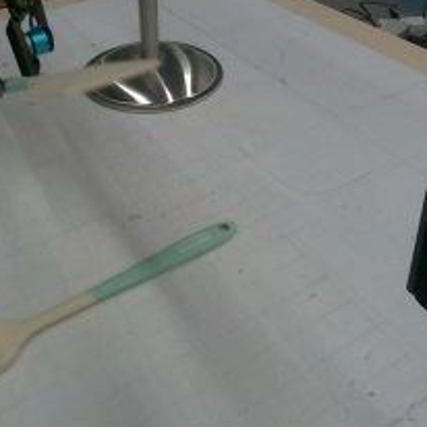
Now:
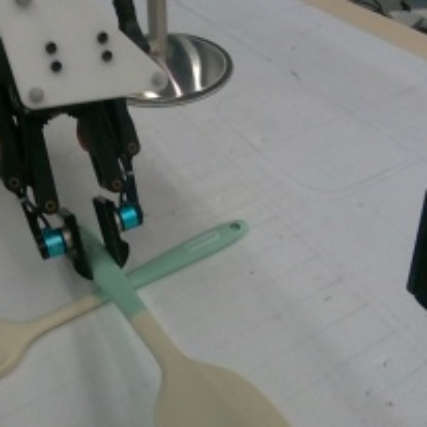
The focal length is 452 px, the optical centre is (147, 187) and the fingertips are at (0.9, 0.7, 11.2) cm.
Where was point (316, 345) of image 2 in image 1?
[301, 339]
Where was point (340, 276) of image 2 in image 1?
[325, 274]
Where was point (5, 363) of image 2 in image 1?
[2, 360]
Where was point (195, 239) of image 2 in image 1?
[186, 239]
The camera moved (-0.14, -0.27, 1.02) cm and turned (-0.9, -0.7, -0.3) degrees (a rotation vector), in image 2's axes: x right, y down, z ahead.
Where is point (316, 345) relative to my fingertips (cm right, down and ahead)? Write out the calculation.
In image 1: (301, 339)
Lens distortion: small
Corrected for the turn = (301, 339) rotated by (0.9, 0.7, 0.3) degrees = (306, 333)
Shift in y = 333 - 345 = -12 px
Pixels from centre = 333 - 187 = 146 px
Depth = (focal length × move down - pixels from centre × move ahead) / shift = (452 × (-0.27) - 146 × 1.02) / (-12) = (-122.04 - 148.92) / (-12) = -270.96 / (-12) = 22.6 cm
Right of the camera = (x - centre x) × depth / focal length = (316 - 147) × 22.6 / 452 = 8.5 cm
Down from the camera = (y - centre y) × depth / focal length = (345 - 187) × 22.6 / 452 = 7.9 cm
From the fingertips = (right, down, depth) - fingertips = (8.5, 7.9, 22.6) - (0.9, 0.7, 11.2) = (7.6, 7.2, 11.4) cm
Between the fingers? no
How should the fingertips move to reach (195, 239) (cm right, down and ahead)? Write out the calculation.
In image 1: (186, 239)
Lens distortion: small
Corrected for the turn = (186, 239) rotated by (0.9, 0.7, 0.3) degrees = (191, 232)
Shift in y = 232 - 239 = -7 px, too small to triangulate
Estimated depth ≈ 28.4 cm
Right of the camera = (x - centre x) × depth / focal length = (195 - 147) × 28.4 / 452 = 3.0 cm
Down from the camera = (y - centre y) × depth / focal length = (239 - 187) × 28.4 / 452 = 3.3 cm
From the fingertips = (right, down, depth) - fingertips = (3.0, 3.3, 28.4) - (0.9, 0.7, 11.2) = (2.1, 2.6, 17.2) cm
Between the fingers? no
